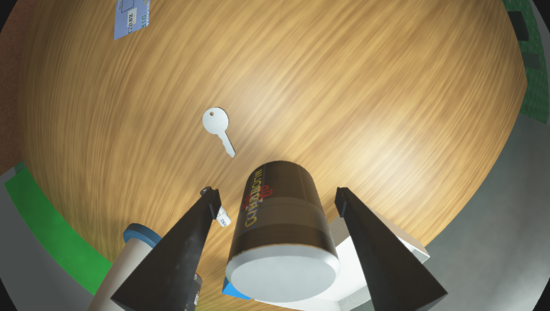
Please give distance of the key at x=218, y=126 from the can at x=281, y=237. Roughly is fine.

Somewhere around 0.12 m.

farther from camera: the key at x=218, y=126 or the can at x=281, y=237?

My answer is the key.

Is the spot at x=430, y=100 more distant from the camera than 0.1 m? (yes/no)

yes

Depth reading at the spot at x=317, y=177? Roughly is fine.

It's roughly 0.19 m from the lens.

